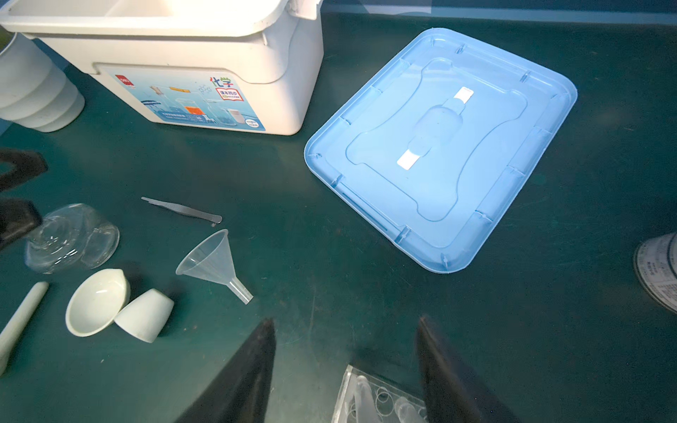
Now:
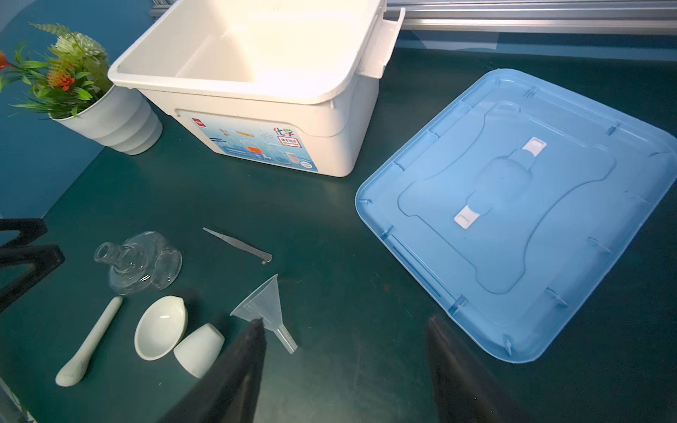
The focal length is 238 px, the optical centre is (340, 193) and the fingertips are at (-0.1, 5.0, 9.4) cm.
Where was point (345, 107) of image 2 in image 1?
[282, 50]
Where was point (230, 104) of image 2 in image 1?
[153, 47]
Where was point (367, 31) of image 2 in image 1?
out of view
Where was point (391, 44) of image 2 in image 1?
out of view
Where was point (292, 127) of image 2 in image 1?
[228, 74]
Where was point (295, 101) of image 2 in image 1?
[223, 34]
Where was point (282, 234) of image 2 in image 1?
[232, 195]
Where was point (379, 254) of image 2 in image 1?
[330, 201]
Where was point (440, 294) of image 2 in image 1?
[387, 228]
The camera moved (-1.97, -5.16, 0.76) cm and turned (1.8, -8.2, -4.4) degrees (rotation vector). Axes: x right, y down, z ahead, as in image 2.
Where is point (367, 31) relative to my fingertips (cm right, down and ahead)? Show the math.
Match in image 1: out of view, so can't triangulate
Depth by eye ≈ 23.1 cm
Right of the camera ≈ 2.6 cm
Down from the camera ≈ -14.7 cm
Offset = (right, down, depth) - fingertips = (2.6, -14.7, 23.1) - (-0.1, 5.0, 9.4) = (2.7, -19.7, 13.7) cm
If I closed now, would that point be between the fingertips? no
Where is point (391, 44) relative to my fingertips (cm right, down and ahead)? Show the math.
Match in image 1: out of view, so can't triangulate
Depth by eye ≈ 24.8 cm
Right of the camera ≈ 5.2 cm
Down from the camera ≈ -14.5 cm
Offset = (right, down, depth) - fingertips = (5.2, -14.5, 24.8) - (-0.1, 5.0, 9.4) = (5.3, -19.5, 15.4) cm
If I closed now, would that point be between the fingertips? no
